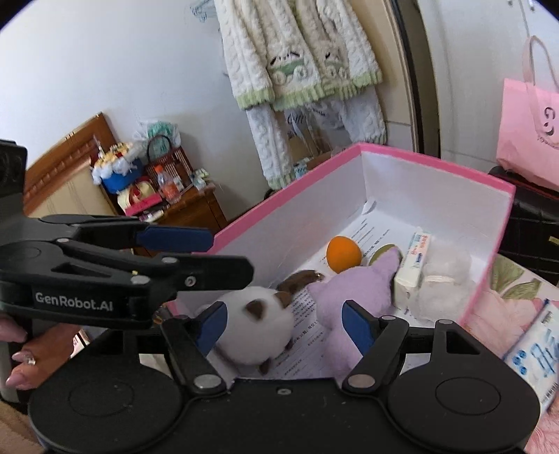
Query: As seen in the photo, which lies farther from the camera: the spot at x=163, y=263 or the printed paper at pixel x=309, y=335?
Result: the printed paper at pixel x=309, y=335
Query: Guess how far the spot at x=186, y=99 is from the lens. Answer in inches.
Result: 44.3 inches
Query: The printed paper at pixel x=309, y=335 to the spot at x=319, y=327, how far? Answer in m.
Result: 0.013 metres
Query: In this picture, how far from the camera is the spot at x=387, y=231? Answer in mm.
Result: 329 millimetres
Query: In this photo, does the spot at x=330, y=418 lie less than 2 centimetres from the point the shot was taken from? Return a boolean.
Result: false
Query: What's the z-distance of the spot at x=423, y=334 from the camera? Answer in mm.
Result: 79 millimetres
